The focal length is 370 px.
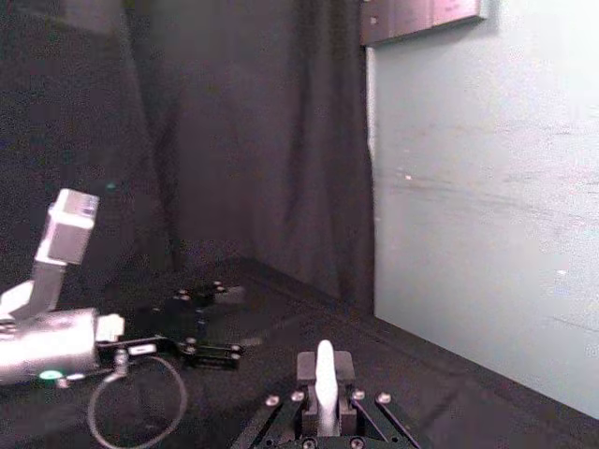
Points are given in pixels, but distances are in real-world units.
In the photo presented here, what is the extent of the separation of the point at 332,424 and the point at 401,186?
0.80 metres

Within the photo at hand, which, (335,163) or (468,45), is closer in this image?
(468,45)

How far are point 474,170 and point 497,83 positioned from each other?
0.537 feet

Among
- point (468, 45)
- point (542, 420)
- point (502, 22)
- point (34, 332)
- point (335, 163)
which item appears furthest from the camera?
point (335, 163)

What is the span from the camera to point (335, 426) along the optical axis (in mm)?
134

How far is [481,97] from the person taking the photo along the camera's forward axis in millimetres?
693

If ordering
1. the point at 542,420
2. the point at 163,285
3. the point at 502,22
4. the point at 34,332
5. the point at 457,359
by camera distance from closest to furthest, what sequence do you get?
1. the point at 34,332
2. the point at 542,420
3. the point at 457,359
4. the point at 502,22
5. the point at 163,285

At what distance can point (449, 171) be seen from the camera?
77.3 cm

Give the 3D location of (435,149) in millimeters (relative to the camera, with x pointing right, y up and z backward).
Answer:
(293, 163, -788)

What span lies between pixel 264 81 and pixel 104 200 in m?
0.42

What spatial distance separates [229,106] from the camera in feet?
2.64

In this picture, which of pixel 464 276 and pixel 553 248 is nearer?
pixel 553 248

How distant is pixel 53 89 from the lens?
646 mm

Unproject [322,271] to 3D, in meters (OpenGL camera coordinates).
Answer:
(0.062, -0.125, -0.983)

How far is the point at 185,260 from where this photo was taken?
861 millimetres

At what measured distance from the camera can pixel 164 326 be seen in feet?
1.21

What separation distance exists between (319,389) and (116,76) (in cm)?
73.5

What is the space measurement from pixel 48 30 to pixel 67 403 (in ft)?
1.96

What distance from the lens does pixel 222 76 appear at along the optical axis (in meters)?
0.78

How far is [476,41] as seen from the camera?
2.225 feet

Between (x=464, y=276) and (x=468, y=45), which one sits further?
(x=464, y=276)

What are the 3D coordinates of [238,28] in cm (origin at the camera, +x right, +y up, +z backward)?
(-12.7, 41.1, -76.5)

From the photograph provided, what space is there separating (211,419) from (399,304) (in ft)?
2.14
